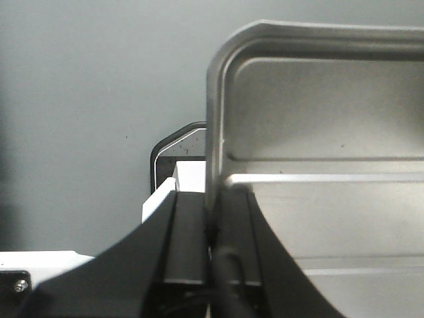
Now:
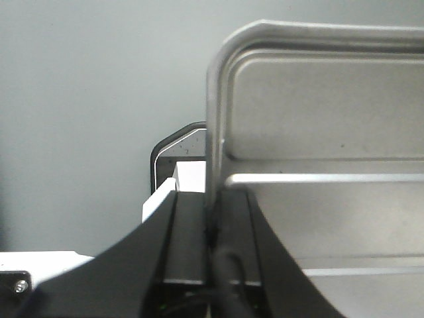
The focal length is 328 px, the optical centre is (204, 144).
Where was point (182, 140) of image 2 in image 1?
[182, 139]
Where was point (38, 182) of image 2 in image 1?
[37, 182]
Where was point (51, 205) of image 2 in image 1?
[51, 204]
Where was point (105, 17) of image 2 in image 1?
[104, 17]
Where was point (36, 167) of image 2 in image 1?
[36, 167]
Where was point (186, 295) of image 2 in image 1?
moved
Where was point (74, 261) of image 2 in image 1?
[74, 261]
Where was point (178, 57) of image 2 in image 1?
[178, 57]
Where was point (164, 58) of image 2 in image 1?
[164, 58]
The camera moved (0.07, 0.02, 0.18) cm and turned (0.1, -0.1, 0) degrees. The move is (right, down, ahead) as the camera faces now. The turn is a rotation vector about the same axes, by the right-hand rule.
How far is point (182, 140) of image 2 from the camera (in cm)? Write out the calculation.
Same point in image 1: (182, 139)
Lens distortion: small
With the camera's turn undone = (182, 139) rotated by (-0.1, 0.1, 0) degrees = (183, 140)
Shift in x = 183 - 182 = 1 px, too small to triangulate
Depth ~ 111.4 cm
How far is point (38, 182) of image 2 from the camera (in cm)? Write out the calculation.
Same point in image 1: (37, 182)
Lens distortion: small
With the camera's turn undone = (37, 182) rotated by (-0.1, 0.1, 0) degrees = (38, 183)
Shift in y = 183 - 182 = 1 px, too small to triangulate
Depth ~ 103.1 cm
